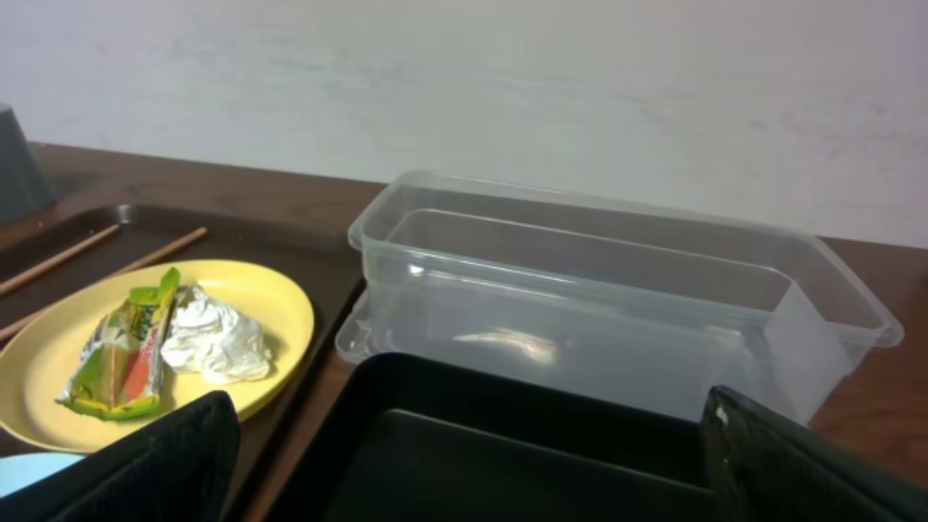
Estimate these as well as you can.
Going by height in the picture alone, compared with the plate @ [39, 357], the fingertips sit lower.
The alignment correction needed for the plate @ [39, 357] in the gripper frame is 11 inches to the left and 4 inches down.
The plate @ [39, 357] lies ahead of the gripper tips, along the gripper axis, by 7 inches.
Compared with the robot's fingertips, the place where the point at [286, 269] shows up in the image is higher.
